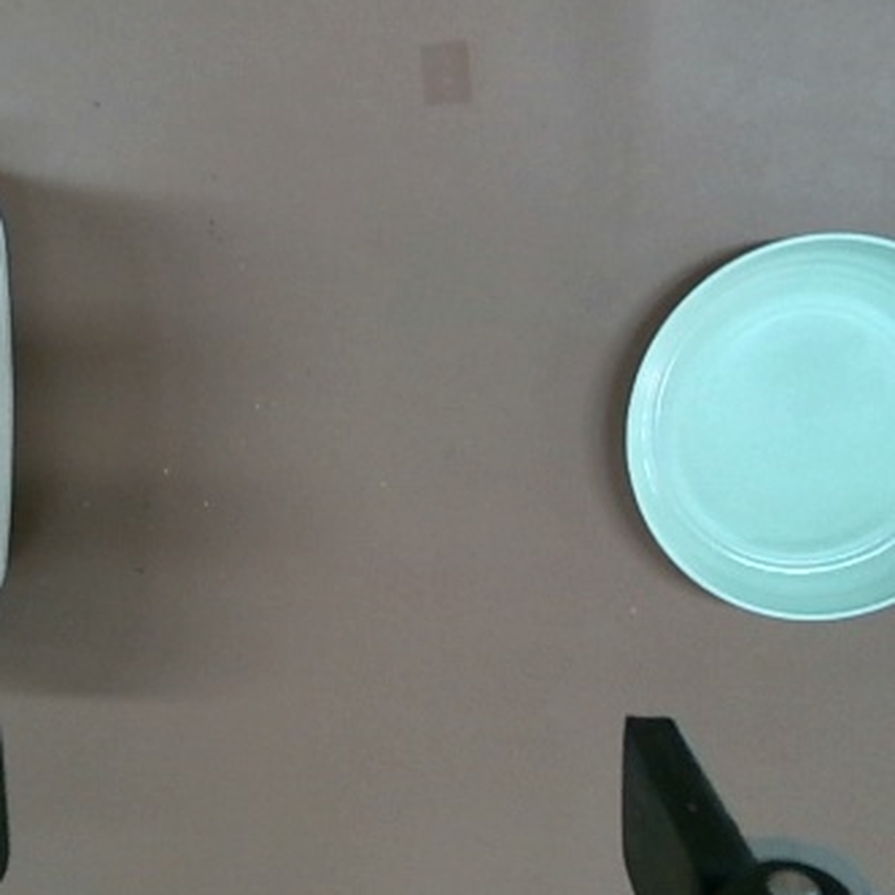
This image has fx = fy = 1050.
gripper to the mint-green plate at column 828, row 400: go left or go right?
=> I'm going with right.
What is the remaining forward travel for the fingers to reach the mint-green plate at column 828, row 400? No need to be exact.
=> The mint-green plate at column 828, row 400: 15 in.
